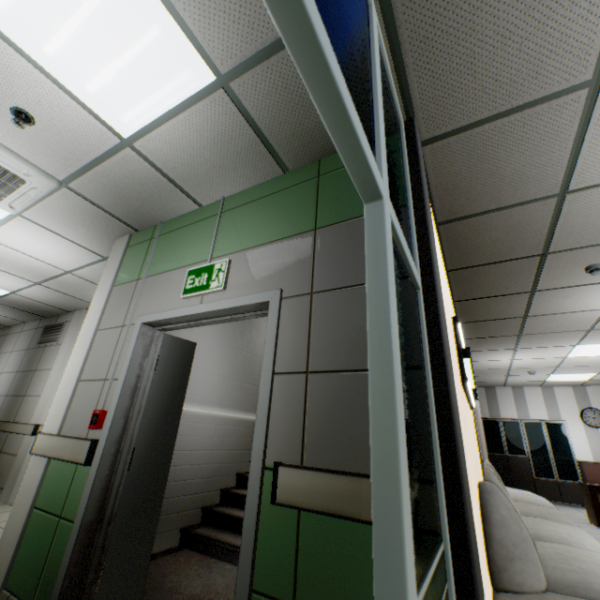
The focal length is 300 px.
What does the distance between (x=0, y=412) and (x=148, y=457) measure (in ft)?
19.6

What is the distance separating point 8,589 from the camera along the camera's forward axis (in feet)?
7.21

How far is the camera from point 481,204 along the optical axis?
2.71 m

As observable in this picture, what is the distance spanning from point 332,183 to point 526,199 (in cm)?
178

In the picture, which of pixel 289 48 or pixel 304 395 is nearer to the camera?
pixel 289 48

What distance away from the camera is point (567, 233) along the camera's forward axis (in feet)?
9.82

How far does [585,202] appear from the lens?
2.61 meters

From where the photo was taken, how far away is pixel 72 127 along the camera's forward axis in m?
2.27

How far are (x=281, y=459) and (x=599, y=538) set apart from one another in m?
7.24

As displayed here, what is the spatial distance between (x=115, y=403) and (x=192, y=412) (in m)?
1.72

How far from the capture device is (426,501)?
3.21 ft

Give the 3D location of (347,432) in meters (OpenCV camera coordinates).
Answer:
(0.23, 0.65, 1.47)

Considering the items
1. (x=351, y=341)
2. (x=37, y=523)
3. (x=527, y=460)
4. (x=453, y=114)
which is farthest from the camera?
(x=527, y=460)

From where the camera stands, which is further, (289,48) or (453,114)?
(453,114)

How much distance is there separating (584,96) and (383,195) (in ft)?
6.40

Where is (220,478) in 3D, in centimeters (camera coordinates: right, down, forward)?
(-112, 253, 424)

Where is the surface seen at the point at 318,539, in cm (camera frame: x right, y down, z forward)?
(8, 108, 135)

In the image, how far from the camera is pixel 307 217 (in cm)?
221

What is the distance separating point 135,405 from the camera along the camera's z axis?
2484 millimetres

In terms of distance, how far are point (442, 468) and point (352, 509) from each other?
417 millimetres

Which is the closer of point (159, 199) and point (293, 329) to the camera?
point (293, 329)

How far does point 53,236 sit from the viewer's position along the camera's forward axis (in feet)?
12.1

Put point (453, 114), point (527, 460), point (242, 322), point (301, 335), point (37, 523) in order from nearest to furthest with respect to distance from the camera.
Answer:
point (301, 335) < point (453, 114) < point (37, 523) < point (242, 322) < point (527, 460)
